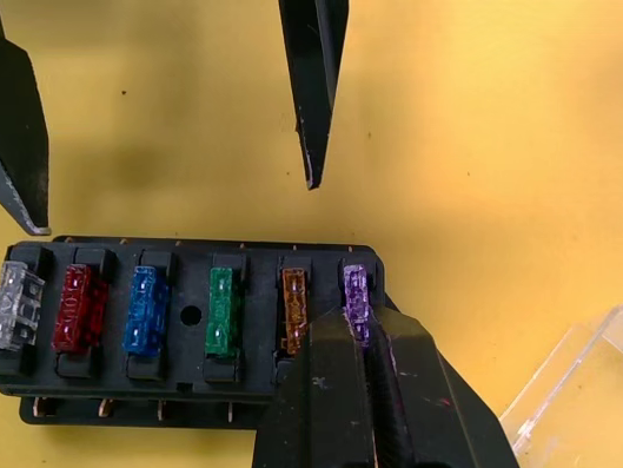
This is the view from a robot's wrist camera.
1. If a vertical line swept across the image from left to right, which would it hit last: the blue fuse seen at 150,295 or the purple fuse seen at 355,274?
the purple fuse
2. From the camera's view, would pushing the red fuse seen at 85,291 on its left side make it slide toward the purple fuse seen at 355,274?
yes
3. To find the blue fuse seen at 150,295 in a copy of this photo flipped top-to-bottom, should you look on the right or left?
left
